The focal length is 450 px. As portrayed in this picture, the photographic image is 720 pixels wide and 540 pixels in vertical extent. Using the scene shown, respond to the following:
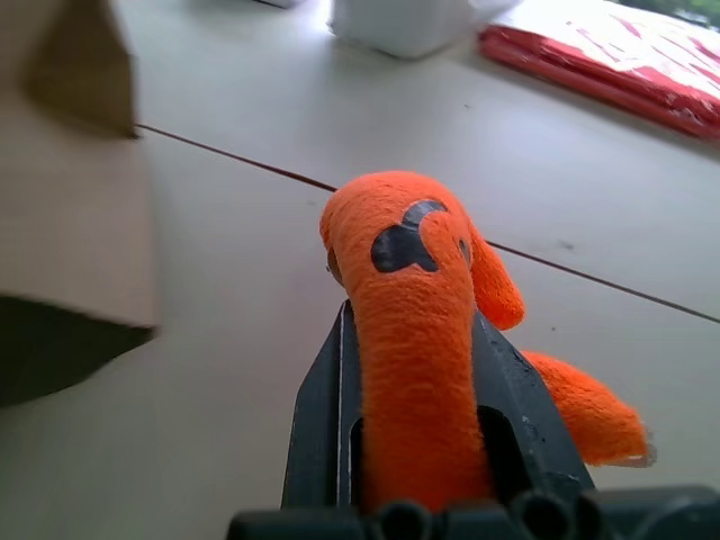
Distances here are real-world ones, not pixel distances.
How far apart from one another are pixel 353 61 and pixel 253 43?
75 millimetres

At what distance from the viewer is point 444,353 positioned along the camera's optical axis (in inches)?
2.52

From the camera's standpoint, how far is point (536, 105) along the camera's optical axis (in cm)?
33.6

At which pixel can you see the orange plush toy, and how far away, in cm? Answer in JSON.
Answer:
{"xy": [420, 327], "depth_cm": 6.5}

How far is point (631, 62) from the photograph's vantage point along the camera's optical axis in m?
0.348

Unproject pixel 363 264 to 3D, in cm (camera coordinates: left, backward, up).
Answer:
(-0.2, -7.8, 0.1)

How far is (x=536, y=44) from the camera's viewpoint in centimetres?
34.7

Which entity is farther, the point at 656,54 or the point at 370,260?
the point at 656,54

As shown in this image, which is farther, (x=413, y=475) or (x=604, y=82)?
(x=604, y=82)

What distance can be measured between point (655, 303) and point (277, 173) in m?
0.189

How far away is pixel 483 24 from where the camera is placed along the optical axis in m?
0.376

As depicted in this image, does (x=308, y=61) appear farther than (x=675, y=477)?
Yes

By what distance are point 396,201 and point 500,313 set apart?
54mm

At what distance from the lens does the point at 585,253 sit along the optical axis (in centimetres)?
22.0

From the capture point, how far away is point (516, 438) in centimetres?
5.8

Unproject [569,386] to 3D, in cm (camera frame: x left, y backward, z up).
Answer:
(-4.8, -9.9, -2.6)

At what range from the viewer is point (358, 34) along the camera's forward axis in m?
0.333
